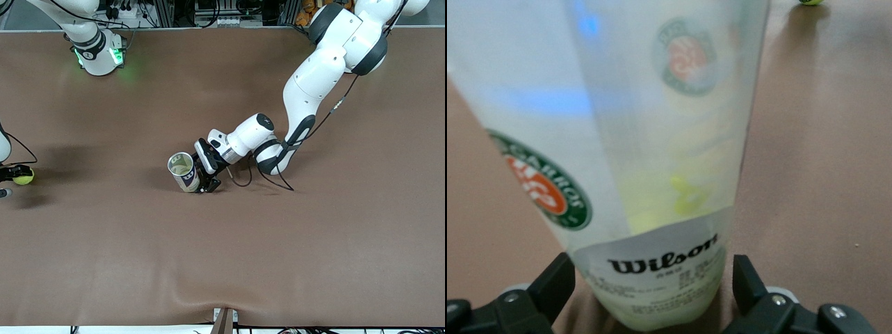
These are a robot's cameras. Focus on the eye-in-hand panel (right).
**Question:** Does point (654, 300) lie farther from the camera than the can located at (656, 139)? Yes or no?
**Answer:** Yes.

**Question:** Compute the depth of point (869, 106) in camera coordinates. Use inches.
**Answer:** 10.3 inches.

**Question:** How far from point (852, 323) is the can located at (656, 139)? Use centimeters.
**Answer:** 9.2 centimeters.

